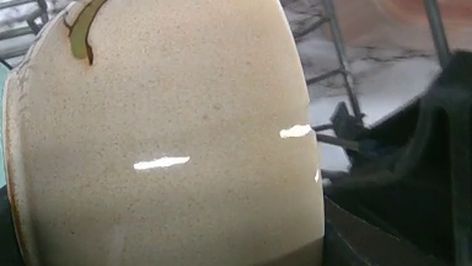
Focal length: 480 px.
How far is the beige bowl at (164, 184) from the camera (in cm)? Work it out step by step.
True size ≈ 6.6 cm
Opposite edges: (7, 183), (311, 131)
Apparent size = √((311 - 7)² + (183 - 131)²) = 308 px
Distance from the camera = focal length · true size / apparent size = 480 · 6.6 / 308 = 10.3 cm
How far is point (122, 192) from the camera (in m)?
0.097
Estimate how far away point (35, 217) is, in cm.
10.4
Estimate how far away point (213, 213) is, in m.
0.096
